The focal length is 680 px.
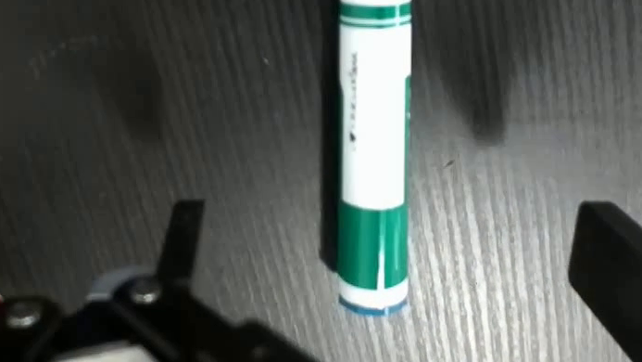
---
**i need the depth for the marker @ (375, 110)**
roughly 17.0 cm

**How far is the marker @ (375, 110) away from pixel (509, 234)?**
roughly 6.6 cm

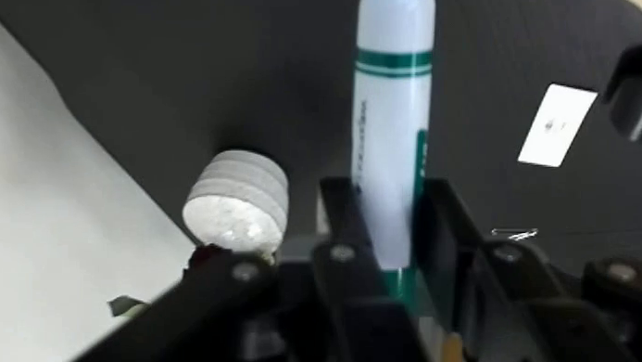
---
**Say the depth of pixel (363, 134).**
roughly 16.0 cm

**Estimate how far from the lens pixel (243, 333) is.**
roughly 11.3 cm

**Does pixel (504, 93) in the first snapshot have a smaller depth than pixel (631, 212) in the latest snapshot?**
yes

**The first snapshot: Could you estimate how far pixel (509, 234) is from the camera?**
roughly 20.8 cm

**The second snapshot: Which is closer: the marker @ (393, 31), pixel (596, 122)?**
the marker @ (393, 31)

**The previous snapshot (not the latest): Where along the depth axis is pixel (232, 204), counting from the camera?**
roughly 19.5 cm

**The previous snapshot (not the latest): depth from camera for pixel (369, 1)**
roughly 16.1 cm

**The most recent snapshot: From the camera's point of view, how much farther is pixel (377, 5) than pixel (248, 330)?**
roughly 3.5 cm

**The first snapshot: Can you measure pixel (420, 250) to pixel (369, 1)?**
roughly 8.0 cm

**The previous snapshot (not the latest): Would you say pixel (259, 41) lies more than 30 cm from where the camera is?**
no

